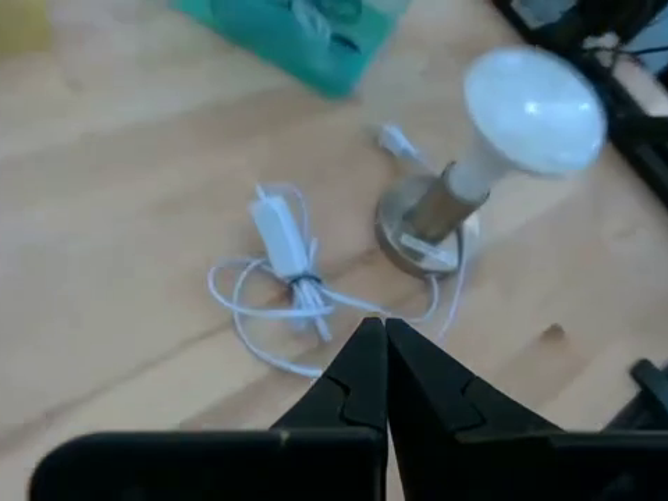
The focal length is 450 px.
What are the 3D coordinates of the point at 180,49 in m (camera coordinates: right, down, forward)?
(-0.145, -0.190, 0.427)

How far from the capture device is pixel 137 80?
15.72 inches

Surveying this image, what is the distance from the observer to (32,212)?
326 millimetres

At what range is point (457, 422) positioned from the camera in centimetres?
6.1

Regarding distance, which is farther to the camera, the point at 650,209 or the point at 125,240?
the point at 650,209

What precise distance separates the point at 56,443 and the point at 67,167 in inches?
7.86

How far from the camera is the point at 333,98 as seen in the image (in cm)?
45.1

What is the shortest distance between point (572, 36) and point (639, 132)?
0.144 meters

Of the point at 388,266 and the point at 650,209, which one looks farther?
the point at 650,209

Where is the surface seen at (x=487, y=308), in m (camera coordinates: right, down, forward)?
(0.136, 0.051, 0.396)

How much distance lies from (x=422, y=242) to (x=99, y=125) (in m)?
0.285

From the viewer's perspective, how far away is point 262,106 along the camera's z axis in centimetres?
42.4

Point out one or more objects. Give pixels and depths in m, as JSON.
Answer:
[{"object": "white-headed lamp", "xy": [523, 112], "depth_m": 0.262}]

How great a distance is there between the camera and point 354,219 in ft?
1.309

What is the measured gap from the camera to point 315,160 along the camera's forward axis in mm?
415

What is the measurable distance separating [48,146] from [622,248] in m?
0.550

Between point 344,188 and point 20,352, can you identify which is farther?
point 344,188

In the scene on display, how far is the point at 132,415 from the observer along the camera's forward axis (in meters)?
0.288
